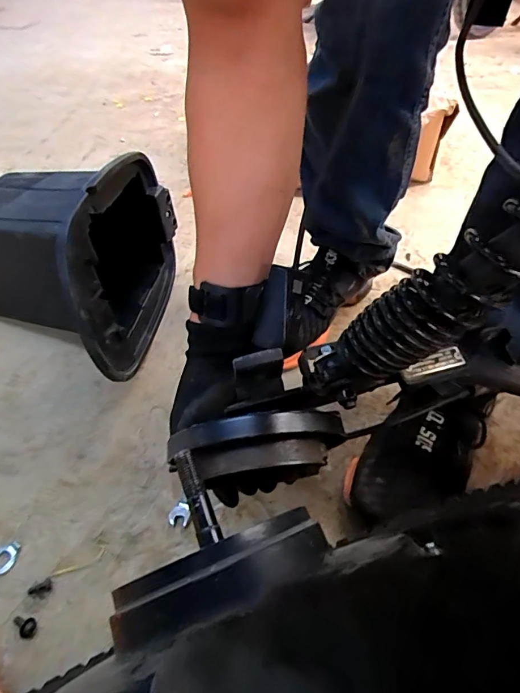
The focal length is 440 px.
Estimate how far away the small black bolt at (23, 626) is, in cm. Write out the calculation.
Endpoints: (13, 623), (37, 623)
Physical size ≈ 2.2 cm
Apparent size = 37 - 13 = 24 px
Depth = focal length * physical size / apparent size = 440 * 2.2 / 24 = 40.3 cm
